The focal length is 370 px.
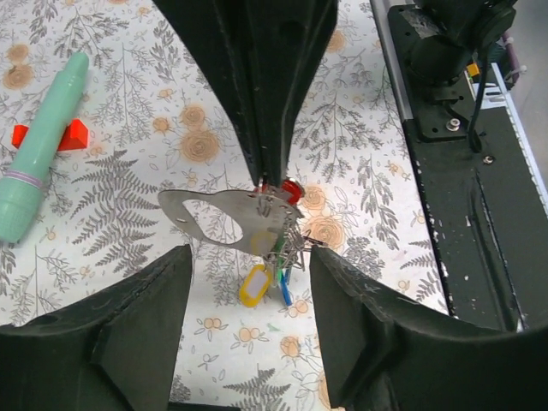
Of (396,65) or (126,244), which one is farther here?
(396,65)

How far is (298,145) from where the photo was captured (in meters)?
0.424

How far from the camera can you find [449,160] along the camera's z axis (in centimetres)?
41.7

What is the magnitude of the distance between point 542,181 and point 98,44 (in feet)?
1.835

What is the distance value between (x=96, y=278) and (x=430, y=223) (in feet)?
1.150

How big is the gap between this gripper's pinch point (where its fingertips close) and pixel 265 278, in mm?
218

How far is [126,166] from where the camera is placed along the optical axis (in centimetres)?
41.1

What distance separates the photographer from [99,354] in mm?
66

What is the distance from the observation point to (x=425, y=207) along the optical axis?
0.400 m

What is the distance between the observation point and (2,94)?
44.5 centimetres

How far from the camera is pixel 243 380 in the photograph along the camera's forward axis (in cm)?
33.5

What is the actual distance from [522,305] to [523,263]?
0.042 m

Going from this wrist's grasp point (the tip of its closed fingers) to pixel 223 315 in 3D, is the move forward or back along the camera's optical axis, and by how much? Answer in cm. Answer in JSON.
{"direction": "forward", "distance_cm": 20.7}

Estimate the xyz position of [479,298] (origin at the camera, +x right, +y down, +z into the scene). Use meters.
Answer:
(0.198, 0.090, 0.366)

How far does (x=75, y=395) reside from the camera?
2.30 inches

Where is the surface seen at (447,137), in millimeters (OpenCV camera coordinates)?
(193, -76, 421)

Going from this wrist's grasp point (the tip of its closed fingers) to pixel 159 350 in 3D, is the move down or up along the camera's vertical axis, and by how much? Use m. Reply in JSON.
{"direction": "down", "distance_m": 0.023}

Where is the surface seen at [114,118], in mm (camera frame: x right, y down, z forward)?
(-193, -105, 434)

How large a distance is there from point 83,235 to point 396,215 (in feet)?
1.093

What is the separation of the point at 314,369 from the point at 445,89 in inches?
13.41

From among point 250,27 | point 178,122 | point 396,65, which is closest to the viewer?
point 250,27

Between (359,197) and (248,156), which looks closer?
(248,156)

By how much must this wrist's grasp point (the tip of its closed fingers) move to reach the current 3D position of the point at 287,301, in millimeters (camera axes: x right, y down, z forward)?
(23, 72, 206)

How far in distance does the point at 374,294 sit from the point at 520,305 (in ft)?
1.145

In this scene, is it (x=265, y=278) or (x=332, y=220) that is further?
(x=332, y=220)

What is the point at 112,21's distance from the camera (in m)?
0.488

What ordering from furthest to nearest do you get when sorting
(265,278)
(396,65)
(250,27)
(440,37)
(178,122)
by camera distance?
1. (396,65)
2. (178,122)
3. (440,37)
4. (265,278)
5. (250,27)
